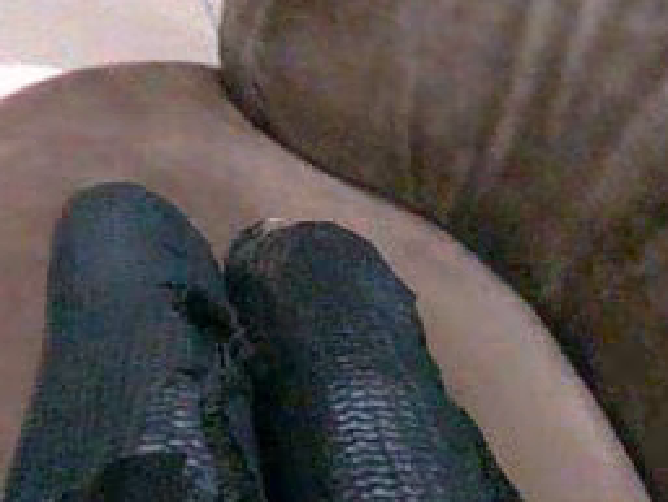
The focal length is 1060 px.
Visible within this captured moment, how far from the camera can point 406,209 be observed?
0.813 m

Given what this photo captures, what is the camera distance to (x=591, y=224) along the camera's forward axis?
0.758m

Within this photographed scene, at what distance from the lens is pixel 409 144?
78.1 cm

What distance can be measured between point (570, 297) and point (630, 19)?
193mm

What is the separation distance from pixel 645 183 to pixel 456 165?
0.413 feet

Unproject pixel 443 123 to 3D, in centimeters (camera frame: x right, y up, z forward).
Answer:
(7.4, 9.1, 76.8)

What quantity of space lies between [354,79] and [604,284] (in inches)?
8.52

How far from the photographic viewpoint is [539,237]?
0.784 meters

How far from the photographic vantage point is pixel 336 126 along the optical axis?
78.0 centimetres

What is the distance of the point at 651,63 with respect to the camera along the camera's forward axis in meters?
0.722

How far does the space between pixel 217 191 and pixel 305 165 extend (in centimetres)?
10.7

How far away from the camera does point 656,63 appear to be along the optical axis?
28.37 inches

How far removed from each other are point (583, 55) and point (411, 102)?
0.116m

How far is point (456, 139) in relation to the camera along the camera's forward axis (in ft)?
2.537

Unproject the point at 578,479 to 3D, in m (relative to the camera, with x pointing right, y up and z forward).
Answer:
(0.144, -0.137, 0.693)

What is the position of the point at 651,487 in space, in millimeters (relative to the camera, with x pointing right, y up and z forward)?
(193, -146, 722)

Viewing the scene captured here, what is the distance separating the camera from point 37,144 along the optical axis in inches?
26.76
